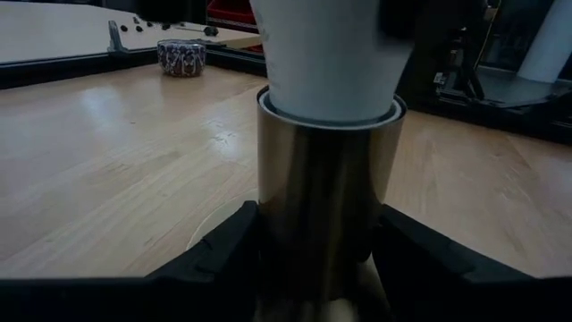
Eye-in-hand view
1. What's the distance to pixel (67, 224) from the camera position?
Roughly 14.0 cm.
2. What distance is pixel (261, 308) from the camera at?
Somewhere near 10.1 cm.
3. Determine whether pixel (51, 228) is positioned farther from the camera than pixel (256, 149). Answer yes or no.
no
4. How far away does pixel (215, 216) sit from the point where this was shot?
The camera is 15.8 cm from pixel (215, 216).
